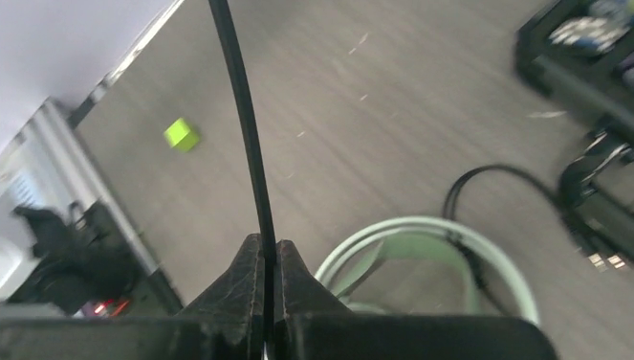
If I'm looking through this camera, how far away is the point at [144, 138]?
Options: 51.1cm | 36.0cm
51.1cm
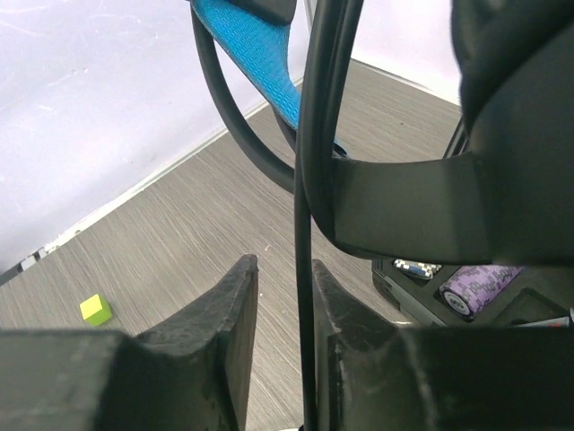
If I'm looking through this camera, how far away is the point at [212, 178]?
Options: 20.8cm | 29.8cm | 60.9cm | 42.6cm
60.9cm
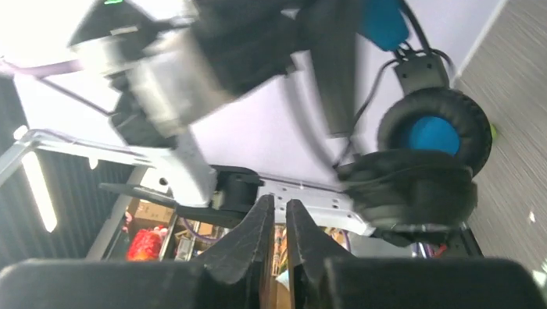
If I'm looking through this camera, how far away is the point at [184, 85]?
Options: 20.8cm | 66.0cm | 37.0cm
20.8cm
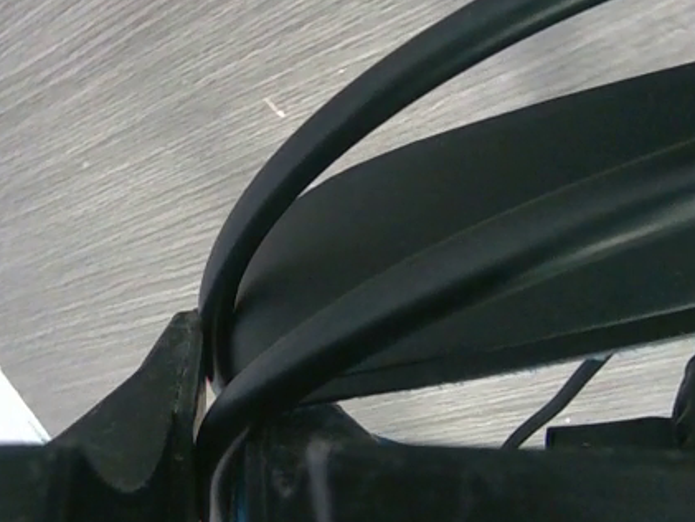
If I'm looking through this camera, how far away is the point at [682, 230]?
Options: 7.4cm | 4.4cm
7.4cm
